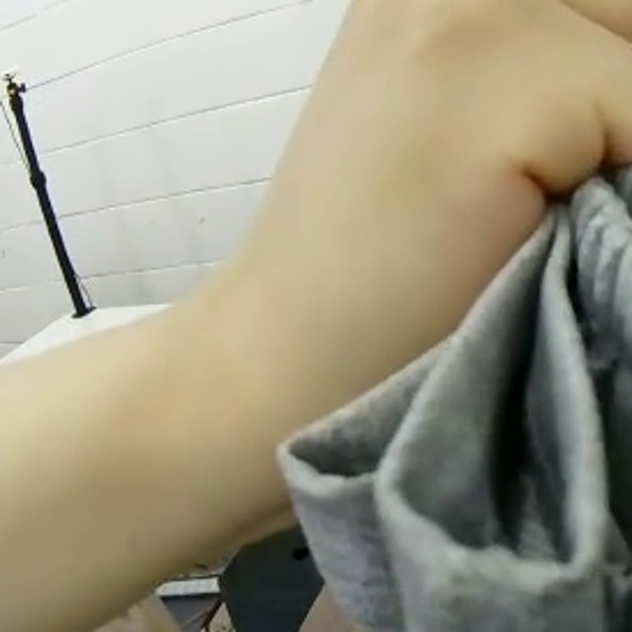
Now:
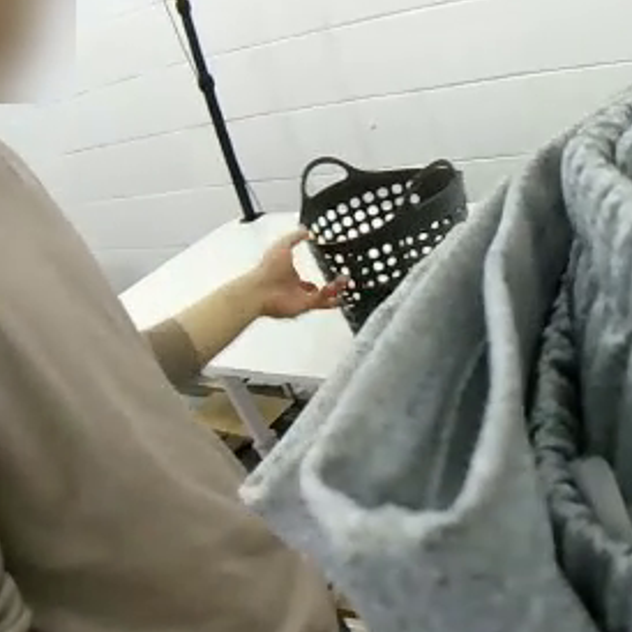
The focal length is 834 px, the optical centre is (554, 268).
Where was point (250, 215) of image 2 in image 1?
[81, 310]
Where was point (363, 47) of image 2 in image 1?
[189, 142]
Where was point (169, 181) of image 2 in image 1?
[14, 276]
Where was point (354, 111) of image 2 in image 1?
[182, 206]
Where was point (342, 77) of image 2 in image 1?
[170, 172]
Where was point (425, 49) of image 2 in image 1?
[247, 143]
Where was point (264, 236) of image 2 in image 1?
[92, 331]
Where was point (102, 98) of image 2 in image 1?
out of view
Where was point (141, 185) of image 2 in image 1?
out of view
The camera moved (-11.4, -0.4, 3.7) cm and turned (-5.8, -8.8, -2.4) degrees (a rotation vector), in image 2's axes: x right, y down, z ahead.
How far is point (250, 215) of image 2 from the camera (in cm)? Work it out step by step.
Match in image 1: (81, 310)
Lens distortion: too large to triangulate
Depth ≈ 175.3 cm
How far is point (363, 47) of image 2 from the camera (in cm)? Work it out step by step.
Match in image 1: (189, 142)
Lens distortion: too large to triangulate
Depth ≈ 187.8 cm
